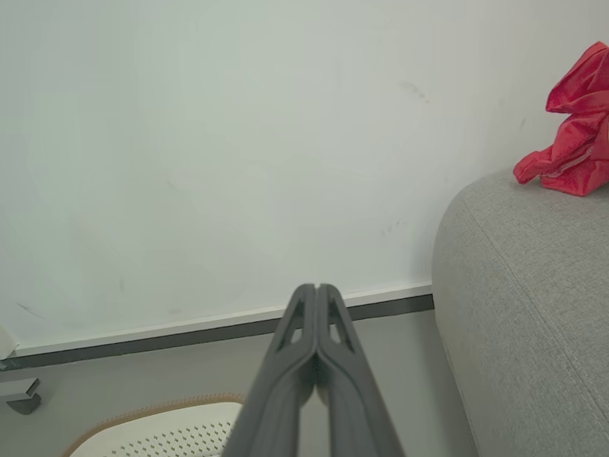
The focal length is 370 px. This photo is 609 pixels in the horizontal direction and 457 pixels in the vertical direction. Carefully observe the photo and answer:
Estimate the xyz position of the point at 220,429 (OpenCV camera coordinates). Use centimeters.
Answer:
(-12.4, 29.3, 50.7)

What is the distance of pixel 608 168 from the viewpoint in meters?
0.316

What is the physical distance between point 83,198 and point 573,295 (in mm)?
748

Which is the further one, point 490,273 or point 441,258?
point 441,258

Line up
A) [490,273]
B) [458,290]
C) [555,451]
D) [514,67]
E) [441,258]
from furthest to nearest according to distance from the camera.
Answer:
[514,67]
[441,258]
[458,290]
[490,273]
[555,451]

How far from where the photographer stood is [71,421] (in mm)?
725

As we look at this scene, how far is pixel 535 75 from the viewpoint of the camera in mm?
533

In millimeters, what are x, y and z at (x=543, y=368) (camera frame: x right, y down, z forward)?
(169, 98, 240)

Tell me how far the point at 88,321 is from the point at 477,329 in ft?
2.750

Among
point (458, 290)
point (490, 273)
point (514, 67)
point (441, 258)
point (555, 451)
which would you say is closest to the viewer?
point (555, 451)

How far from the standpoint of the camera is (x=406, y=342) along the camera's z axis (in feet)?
2.241

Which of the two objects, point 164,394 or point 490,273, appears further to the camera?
point 164,394

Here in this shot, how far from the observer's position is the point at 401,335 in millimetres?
703

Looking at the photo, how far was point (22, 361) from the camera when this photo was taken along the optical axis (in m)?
0.892

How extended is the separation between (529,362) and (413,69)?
439mm

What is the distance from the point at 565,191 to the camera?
0.350 m

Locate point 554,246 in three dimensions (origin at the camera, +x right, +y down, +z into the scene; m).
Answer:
(0.215, 0.014, 0.302)

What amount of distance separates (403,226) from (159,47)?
1.561 ft

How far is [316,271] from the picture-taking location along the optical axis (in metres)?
0.725

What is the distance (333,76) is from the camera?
0.560 metres

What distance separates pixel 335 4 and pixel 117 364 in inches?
33.69

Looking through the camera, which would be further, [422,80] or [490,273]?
[422,80]

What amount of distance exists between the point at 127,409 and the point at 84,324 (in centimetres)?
24.3
